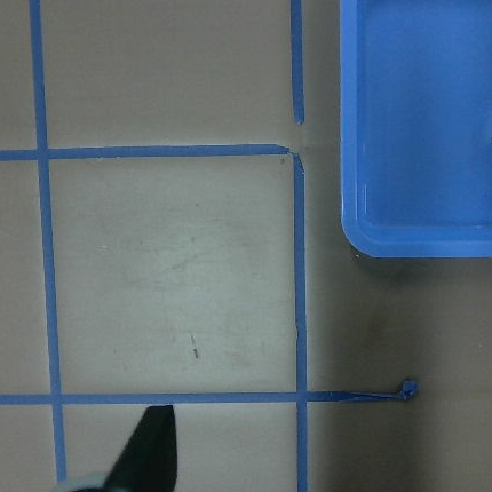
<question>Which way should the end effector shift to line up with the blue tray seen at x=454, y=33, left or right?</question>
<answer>Right.</answer>
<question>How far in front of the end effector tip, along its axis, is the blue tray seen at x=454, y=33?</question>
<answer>About 347 millimetres.</answer>
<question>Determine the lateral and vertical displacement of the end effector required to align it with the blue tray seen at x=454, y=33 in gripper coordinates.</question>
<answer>Right by 126 millimetres and up by 189 millimetres.</answer>
